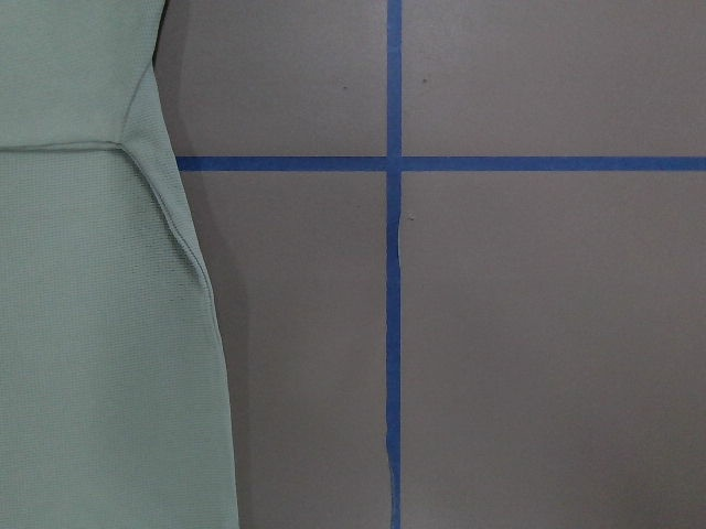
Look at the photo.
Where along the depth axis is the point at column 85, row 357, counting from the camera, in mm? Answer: Around 339 millimeters.
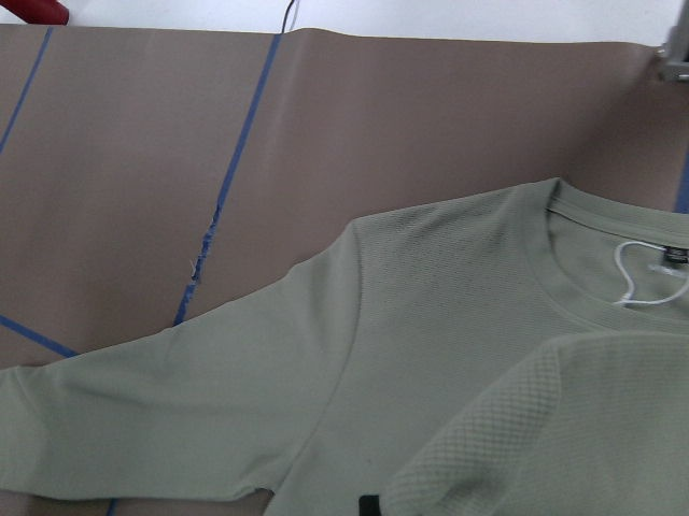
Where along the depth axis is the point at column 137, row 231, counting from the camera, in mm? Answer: Around 547 millimeters.
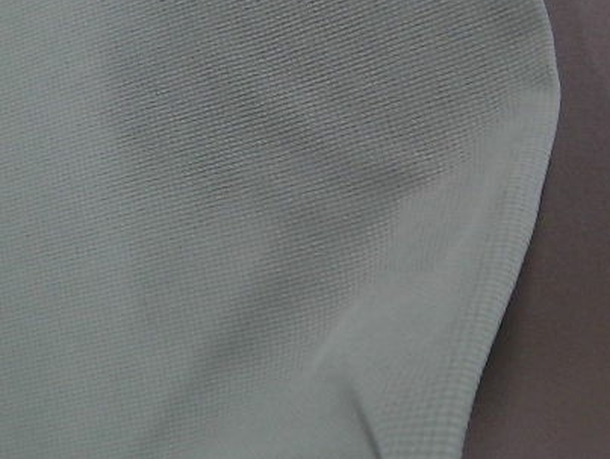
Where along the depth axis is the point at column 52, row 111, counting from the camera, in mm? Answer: Around 276 millimeters.
